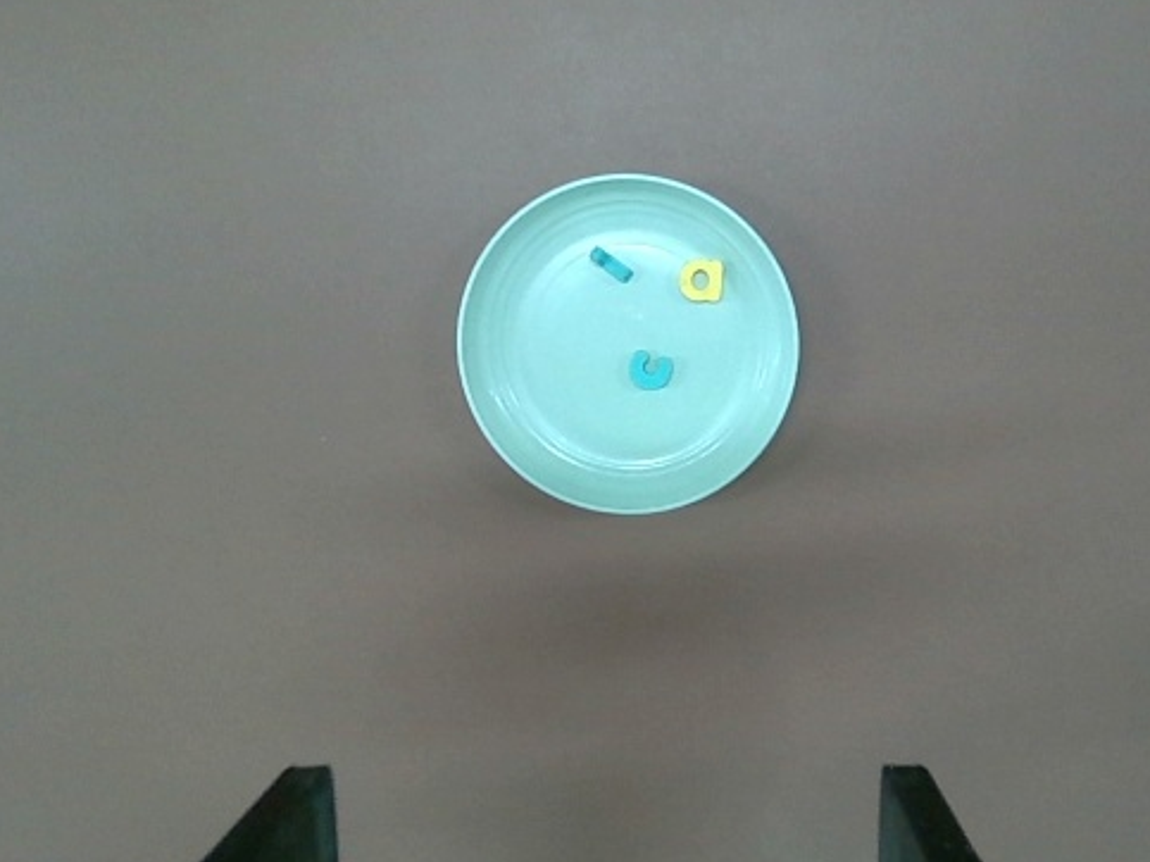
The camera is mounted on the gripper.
<question>Width of the green plate please. No need to be exact.</question>
<answer>20 cm.</answer>
<question>How far is the green plate from where the picture was taken? No need to be exact.</question>
<answer>54 cm.</answer>
